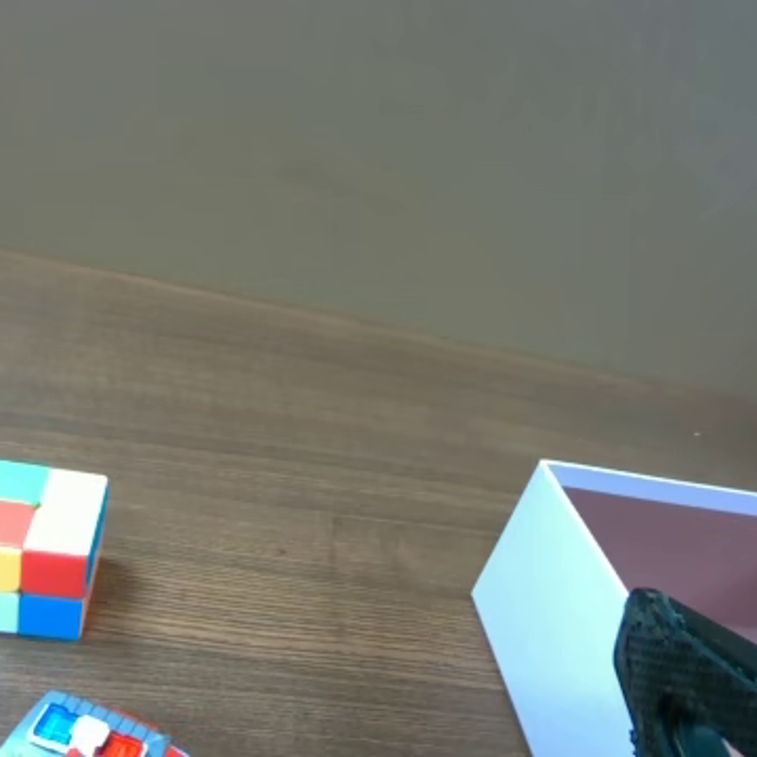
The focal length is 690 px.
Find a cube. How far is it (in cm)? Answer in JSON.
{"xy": [32, 526], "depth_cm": 26.2}
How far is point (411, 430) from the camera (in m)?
0.489
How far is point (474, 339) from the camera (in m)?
0.651
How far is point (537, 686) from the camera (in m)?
0.286
